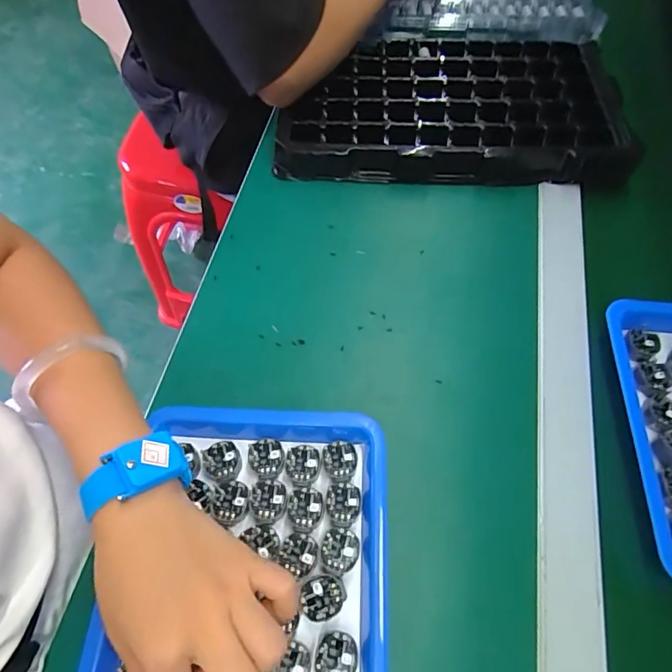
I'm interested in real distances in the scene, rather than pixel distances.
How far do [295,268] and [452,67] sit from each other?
311 millimetres

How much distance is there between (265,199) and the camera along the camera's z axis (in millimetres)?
466

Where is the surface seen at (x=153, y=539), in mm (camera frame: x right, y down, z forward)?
(-93, 104, 238)

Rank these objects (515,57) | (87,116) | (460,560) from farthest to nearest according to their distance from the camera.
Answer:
(87,116)
(515,57)
(460,560)

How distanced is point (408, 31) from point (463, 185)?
0.730 feet

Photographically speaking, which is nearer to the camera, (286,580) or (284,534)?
(286,580)

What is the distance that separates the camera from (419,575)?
1.010ft

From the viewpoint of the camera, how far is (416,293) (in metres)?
0.422

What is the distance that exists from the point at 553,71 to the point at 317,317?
398mm

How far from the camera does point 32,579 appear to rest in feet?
0.876

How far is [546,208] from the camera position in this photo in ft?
1.531

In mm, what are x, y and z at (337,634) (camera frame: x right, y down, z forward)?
(1, 182, 284)

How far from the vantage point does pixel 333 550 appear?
0.306m

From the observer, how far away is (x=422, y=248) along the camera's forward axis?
0.436 m

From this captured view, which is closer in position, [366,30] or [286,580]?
[286,580]

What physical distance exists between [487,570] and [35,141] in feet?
5.336

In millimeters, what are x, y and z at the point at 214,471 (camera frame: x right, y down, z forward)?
(-86, 96, 330)

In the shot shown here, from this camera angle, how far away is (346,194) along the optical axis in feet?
1.537

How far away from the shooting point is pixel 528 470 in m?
0.337

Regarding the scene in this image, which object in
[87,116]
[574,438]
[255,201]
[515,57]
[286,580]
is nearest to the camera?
[286,580]

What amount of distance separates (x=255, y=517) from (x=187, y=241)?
1.098m

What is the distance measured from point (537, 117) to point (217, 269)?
0.358 meters

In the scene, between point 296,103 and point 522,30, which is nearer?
point 296,103
